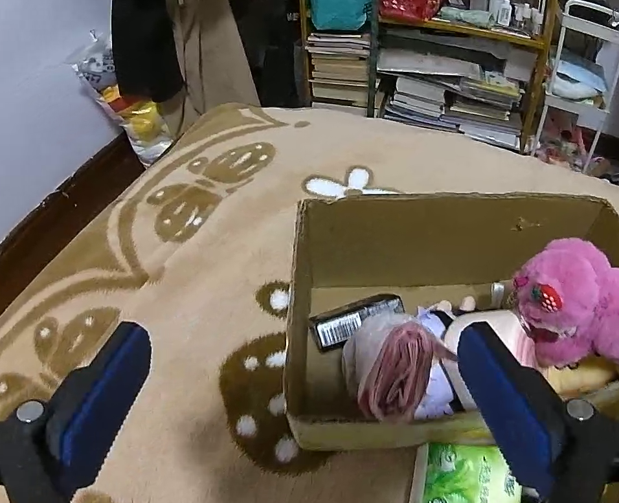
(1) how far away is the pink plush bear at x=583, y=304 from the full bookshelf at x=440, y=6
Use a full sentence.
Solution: The Euclidean distance from the full bookshelf at x=440, y=6 to the pink plush bear at x=583, y=304 measures 0.999 m.
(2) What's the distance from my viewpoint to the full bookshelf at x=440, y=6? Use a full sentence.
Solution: From the look of it, the full bookshelf at x=440, y=6 is 0.882 m from the camera.
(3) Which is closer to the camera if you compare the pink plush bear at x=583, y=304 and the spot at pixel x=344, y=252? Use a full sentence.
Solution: Of the pink plush bear at x=583, y=304 and the spot at pixel x=344, y=252, the one in front from the camera's view is the pink plush bear at x=583, y=304.
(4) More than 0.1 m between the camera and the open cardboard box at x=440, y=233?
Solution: Yes.
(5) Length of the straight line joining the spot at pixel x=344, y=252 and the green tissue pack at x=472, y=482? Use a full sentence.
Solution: The 3D distance between the spot at pixel x=344, y=252 and the green tissue pack at x=472, y=482 comes to 0.190 m.
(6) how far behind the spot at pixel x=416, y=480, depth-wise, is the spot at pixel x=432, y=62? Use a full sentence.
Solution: Along the viewing axis, the spot at pixel x=432, y=62 lies beyond the spot at pixel x=416, y=480 by 0.759 m.
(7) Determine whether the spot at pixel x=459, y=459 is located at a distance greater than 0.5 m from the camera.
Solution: No.
